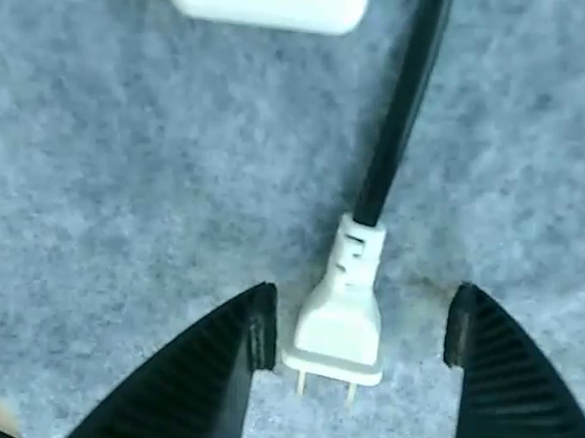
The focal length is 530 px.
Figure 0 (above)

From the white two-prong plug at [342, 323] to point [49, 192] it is 2.9 inches.
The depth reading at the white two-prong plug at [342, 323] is 4.8 inches.
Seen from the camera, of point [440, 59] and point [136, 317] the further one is point [136, 317].
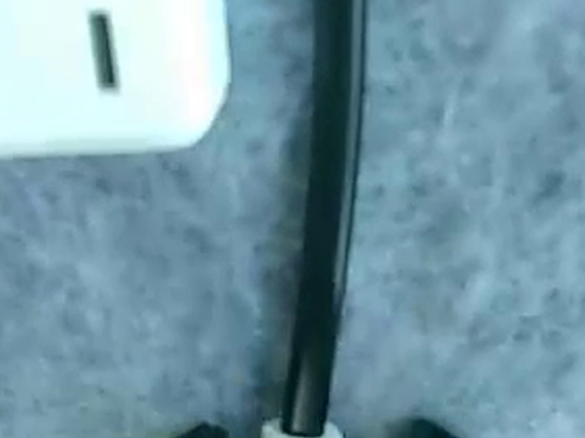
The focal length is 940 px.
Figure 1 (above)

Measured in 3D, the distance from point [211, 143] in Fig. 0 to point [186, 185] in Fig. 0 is 0.5 inches.
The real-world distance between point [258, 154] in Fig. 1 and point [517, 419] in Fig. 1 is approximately 1.8 inches.
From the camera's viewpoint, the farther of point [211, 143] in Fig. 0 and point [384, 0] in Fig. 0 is point [211, 143] in Fig. 0.
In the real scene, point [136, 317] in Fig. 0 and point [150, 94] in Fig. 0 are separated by 2.5 inches, point to point.
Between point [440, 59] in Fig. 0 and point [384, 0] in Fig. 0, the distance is 0.6 inches.
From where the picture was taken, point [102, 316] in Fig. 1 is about 4.2 inches away.
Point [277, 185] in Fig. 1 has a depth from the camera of 3.9 inches.
